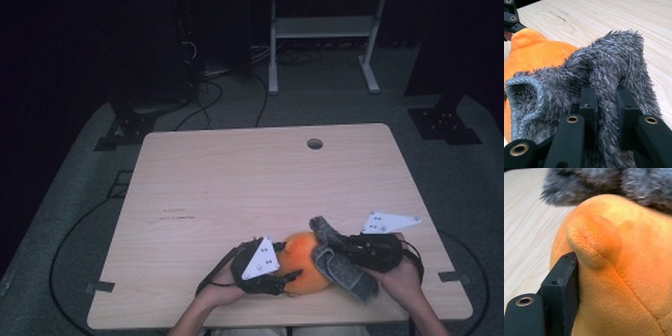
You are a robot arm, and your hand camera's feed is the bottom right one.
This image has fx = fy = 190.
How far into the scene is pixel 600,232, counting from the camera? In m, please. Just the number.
0.082
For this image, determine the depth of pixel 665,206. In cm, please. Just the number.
10.4
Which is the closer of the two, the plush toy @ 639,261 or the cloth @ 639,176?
plush toy
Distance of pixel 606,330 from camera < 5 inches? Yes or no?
Yes
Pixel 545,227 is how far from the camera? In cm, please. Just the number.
32.6
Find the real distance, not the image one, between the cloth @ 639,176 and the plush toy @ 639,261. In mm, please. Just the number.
67
